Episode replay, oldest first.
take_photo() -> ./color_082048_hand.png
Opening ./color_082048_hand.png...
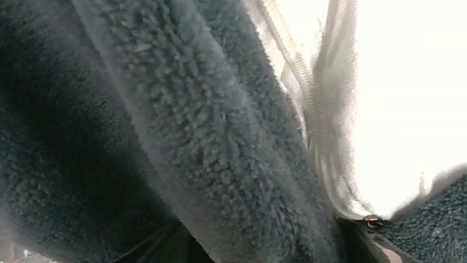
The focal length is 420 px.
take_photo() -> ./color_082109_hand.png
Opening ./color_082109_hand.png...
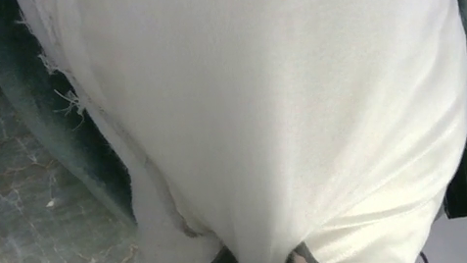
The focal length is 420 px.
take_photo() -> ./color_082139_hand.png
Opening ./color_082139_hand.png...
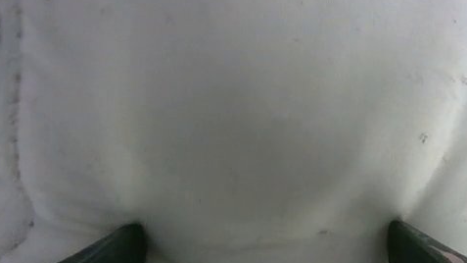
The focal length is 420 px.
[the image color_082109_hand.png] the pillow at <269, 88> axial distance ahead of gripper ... 0.03 metres.
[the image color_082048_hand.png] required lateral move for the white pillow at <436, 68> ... Right.
